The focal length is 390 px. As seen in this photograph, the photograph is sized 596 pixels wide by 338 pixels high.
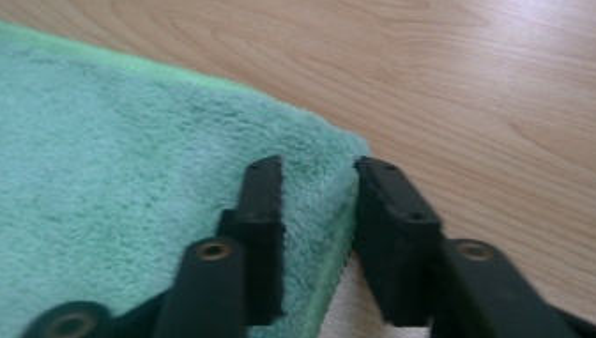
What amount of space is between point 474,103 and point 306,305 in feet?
0.315

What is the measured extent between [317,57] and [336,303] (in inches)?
3.78

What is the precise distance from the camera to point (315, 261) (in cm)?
8.8

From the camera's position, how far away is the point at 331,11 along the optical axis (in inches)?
6.46

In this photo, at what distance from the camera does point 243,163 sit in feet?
0.333

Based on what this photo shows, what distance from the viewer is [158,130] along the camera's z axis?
0.111 metres

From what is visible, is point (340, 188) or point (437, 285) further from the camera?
point (340, 188)

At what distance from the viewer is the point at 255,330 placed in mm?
80

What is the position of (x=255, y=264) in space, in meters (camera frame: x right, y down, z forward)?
(-0.008, 0.018, 0.072)

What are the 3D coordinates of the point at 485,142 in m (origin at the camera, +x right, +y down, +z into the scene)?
(0.062, -0.009, 0.128)

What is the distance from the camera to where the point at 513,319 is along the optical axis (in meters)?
0.055

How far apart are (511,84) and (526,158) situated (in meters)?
0.033

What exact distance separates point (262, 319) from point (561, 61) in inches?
5.78

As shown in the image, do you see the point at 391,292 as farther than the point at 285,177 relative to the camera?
No

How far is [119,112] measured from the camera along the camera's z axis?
117 millimetres

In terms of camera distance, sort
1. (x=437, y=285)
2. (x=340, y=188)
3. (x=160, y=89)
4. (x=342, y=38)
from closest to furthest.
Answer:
(x=437, y=285) < (x=340, y=188) < (x=160, y=89) < (x=342, y=38)

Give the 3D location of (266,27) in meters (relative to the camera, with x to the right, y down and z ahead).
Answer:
(-0.013, -0.059, 0.159)

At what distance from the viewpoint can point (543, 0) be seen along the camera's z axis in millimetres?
166

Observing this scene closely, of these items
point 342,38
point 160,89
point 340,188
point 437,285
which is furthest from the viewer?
point 342,38

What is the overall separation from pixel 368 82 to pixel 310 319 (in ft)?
0.295

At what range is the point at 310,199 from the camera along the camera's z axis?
0.314ft

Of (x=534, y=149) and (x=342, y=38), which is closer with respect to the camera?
(x=534, y=149)

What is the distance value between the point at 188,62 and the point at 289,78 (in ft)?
0.133
